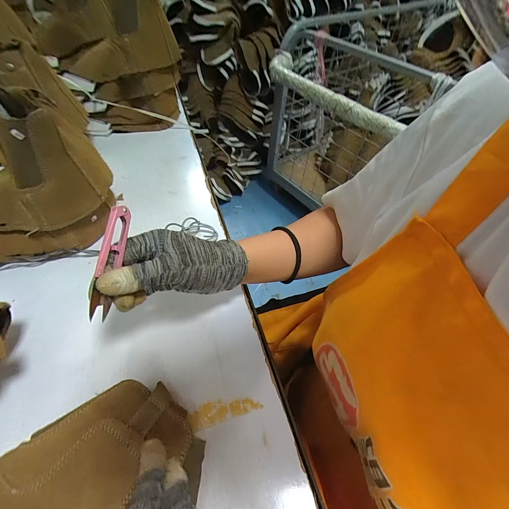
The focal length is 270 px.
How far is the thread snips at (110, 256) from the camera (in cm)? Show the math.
Edge pixels: (121, 205), (91, 321)
Physical size ≈ 10.5 cm
Apparent size = sqrt((121 - 91)^2 + (321 - 205)^2) = 120 px
Distance = focal length * physical size / apparent size = 270 * 10.5 / 120 = 23.6 cm
